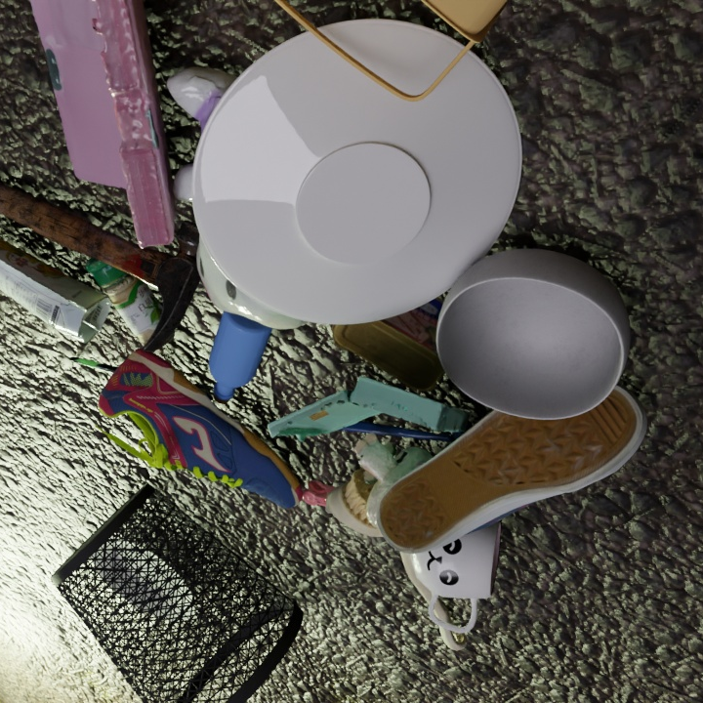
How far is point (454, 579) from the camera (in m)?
0.807
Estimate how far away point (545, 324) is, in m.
0.624
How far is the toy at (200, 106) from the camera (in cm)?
70.3
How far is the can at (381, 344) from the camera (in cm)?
72.8
